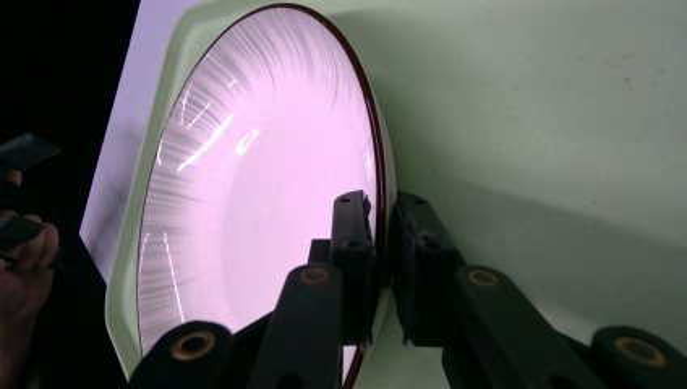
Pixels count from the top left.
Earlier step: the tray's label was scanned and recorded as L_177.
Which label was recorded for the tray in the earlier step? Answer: The label recorded for the tray was L_177.
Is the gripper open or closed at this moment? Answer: Nearly closed, around the dish's rim.
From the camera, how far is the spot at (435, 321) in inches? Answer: 2.8
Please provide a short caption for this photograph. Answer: A black gripper meets the dark rim of a shallow, glossy dish on a pale green tray.
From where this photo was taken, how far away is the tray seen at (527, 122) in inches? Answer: 3.7
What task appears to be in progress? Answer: Handling a dish on a tray.
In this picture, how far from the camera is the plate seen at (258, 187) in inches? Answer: 7.1
